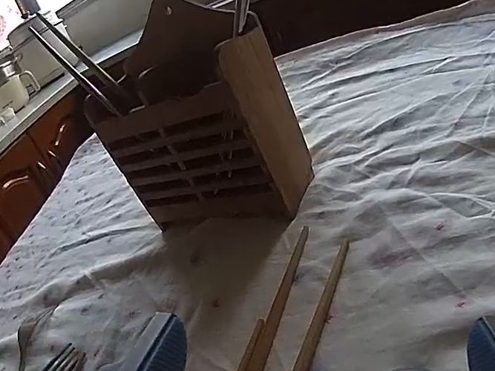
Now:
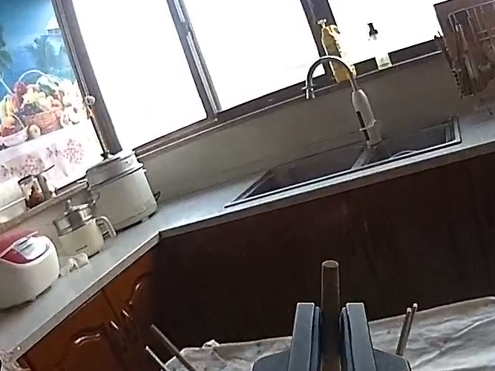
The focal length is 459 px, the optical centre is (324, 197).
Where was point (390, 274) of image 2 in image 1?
hidden
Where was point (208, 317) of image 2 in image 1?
hidden
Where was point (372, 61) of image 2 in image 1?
out of view
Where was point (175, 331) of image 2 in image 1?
hidden
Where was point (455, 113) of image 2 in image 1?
out of view
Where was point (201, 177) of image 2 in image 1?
[121, 26]
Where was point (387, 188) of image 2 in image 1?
out of view
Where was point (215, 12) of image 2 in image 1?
out of view
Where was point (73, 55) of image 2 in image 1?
out of view
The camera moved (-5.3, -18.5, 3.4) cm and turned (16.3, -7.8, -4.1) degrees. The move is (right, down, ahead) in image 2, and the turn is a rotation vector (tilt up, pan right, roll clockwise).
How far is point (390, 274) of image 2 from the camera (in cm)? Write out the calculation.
In image 1: hidden, so can't triangulate
Depth by eye ≈ 140.3 cm
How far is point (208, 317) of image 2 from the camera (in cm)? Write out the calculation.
In image 1: hidden, so can't triangulate
Depth by eye ≈ 162.7 cm
